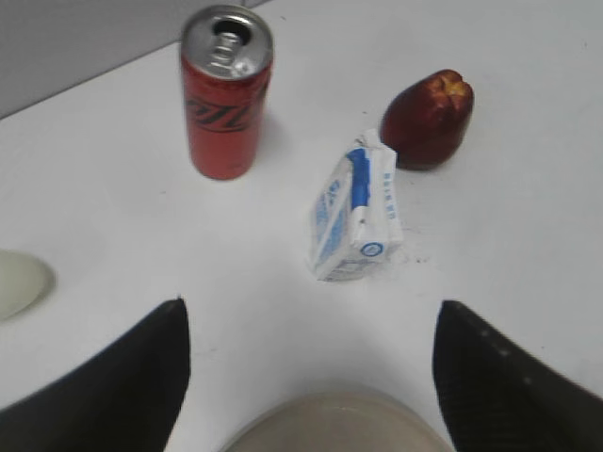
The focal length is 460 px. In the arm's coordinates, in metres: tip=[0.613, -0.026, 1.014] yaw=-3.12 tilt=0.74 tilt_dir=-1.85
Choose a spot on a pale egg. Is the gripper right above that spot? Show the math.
Pale egg: at (17, 283)
Where the gripper would land: (222, 362)
Gap right in the image ~ -0.145 m
Gap up in the image ~ 0.051 m
Image right, in the arm's axes = (cos(yaw), sin(yaw)) = (cos(-3.12), sin(-3.12)) = (-1.000, -0.022)
Image up, in the arm's axes = (-sin(yaw), cos(yaw)) = (0.022, -1.000)
Move = gap right * image right + gap up * image up = -0.145 * (-1.000, -0.022) + 0.051 * (0.022, -1.000) = (0.146, -0.048) m
Goal = tip + move = (0.613, -0.026) + (0.146, -0.048) = (0.759, -0.074) m
Length of the move = sqrt(0.146**2 + (-0.048)**2) = 0.154 m
Lined up (within 0.02 m)? 0.154 >= 0.02, so no
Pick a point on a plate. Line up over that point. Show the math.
Plate: at (338, 427)
Where the gripper would land: (222, 362)
Gap right in the image ~ 0.078 m
Gap up in the image ~ -0.042 m
Image right, in the arm's axes = (cos(yaw), sin(yaw)) = (cos(-3.12), sin(-3.12)) = (-1.000, -0.022)
Image up, in the arm's axes = (-sin(yaw), cos(yaw)) = (0.022, -1.000)
Move = gap right * image right + gap up * image up = 0.078 * (-1.000, -0.022) + (-0.042) * (0.022, -1.000) = (-0.079, 0.040) m
Goal = tip + move = (0.613, -0.026) + (-0.079, 0.040) = (0.534, 0.014) m
Length of the move = sqrt((-0.079)**2 + 0.040**2) = 0.089 m
Lined up before moving (within 0.02 m)? 0.089 >= 0.02, so no
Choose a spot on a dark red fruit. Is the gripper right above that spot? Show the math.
Dark red fruit: at (426, 119)
Where the gripper would land: (222, 362)
Gap right in the image ~ 0.144 m
Gap up in the image ~ 0.188 m
Image right, in the arm's axes = (cos(yaw), sin(yaw)) = (cos(-3.12), sin(-3.12)) = (-1.000, -0.022)
Image up, in the arm's axes = (-sin(yaw), cos(yaw)) = (0.022, -1.000)
Move = gap right * image right + gap up * image up = 0.144 * (-1.000, -0.022) + 0.188 * (0.022, -1.000) = (-0.140, -0.191) m
Goal = tip + move = (0.613, -0.026) + (-0.140, -0.191) = (0.473, -0.217) m
Length of the move = sqrt((-0.140)**2 + (-0.191)**2) = 0.237 m
Lined up (within 0.02 m)? 0.237 >= 0.02, so no
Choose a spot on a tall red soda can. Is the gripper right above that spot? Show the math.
Tall red soda can: at (224, 93)
Where the gripper would land: (222, 362)
Gap right in the image ~ -0.020 m
Gap up in the image ~ 0.151 m
Image right, in the arm's axes = (cos(yaw), sin(yaw)) = (cos(-3.12), sin(-3.12)) = (-1.000, -0.022)
Image up, in the arm's axes = (-sin(yaw), cos(yaw)) = (0.022, -1.000)
Move = gap right * image right + gap up * image up = -0.020 * (-1.000, -0.022) + 0.151 * (0.022, -1.000) = (0.023, -0.151) m
Goal = tip + move = (0.613, -0.026) + (0.023, -0.151) = (0.636, -0.177) m
Length of the move = sqrt(0.023**2 + (-0.151)**2) = 0.153 m
Lined up (within 0.02 m)? 0.153 >= 0.02, so no
